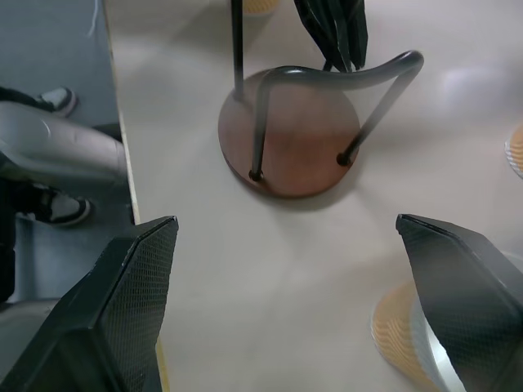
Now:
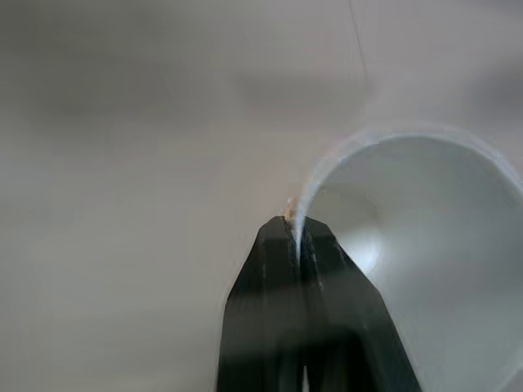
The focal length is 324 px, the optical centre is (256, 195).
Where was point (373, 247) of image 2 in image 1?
out of view
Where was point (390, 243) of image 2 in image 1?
out of view
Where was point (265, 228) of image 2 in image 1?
on the gripper
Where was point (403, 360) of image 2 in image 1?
on the gripper
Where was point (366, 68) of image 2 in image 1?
out of view
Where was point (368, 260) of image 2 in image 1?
out of view
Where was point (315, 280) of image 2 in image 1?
on the gripper
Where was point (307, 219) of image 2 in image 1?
on the gripper
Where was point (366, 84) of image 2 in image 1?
out of view
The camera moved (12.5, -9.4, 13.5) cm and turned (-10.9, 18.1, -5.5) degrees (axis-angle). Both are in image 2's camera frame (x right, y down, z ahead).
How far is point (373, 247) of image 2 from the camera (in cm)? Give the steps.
In image 1: out of view, so can't triangulate
Depth by eye ≈ 14.2 cm
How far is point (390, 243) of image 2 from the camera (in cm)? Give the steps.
In image 1: out of view, so can't triangulate
Depth by eye ≈ 13.7 cm
